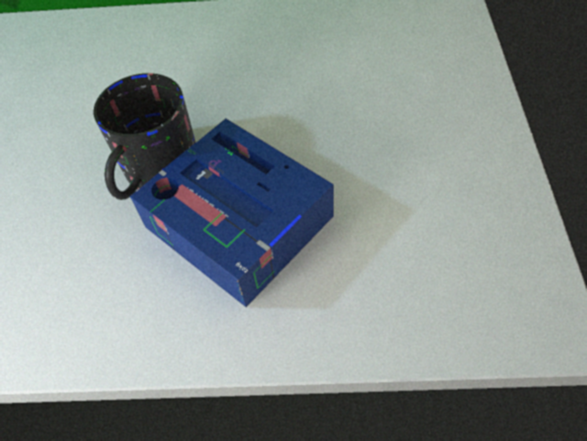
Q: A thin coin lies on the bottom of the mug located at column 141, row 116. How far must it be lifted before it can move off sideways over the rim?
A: roughly 9.0 cm
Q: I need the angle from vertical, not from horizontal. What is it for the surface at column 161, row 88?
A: roughly 1 deg
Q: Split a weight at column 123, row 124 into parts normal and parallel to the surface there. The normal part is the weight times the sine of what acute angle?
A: roughly 1 deg
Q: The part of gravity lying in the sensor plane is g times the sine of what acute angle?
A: roughly 35 deg
